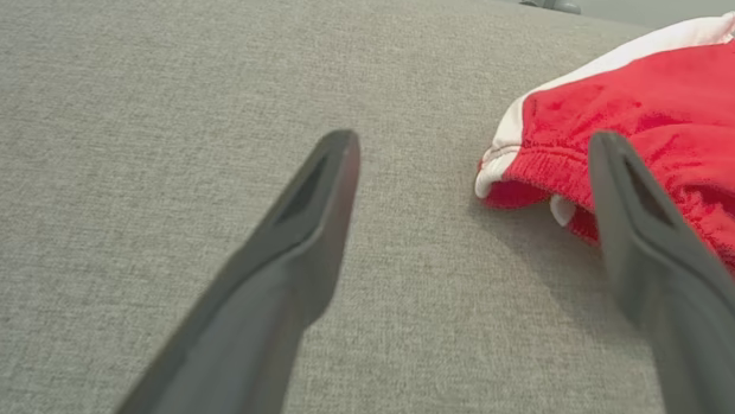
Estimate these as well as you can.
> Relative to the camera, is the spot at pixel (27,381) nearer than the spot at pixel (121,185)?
yes
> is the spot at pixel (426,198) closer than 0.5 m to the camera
yes
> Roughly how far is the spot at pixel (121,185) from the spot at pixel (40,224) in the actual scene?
0.029 m
